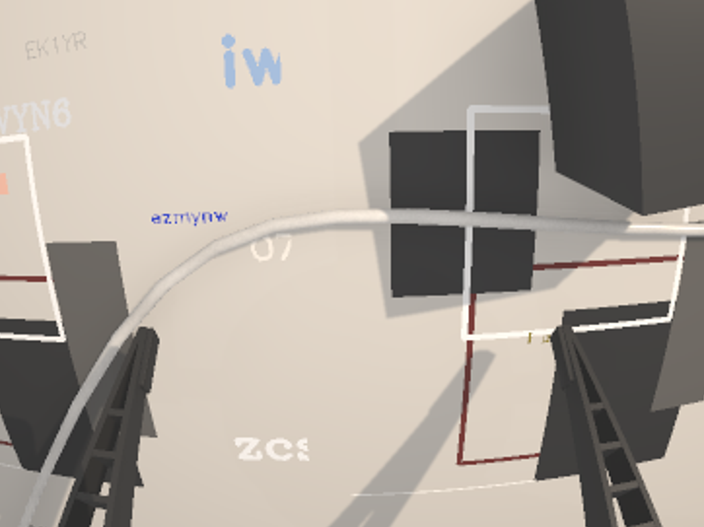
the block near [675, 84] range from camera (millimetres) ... 82
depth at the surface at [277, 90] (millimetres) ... 127
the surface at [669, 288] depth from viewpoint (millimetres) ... 147
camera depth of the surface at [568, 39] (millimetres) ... 106
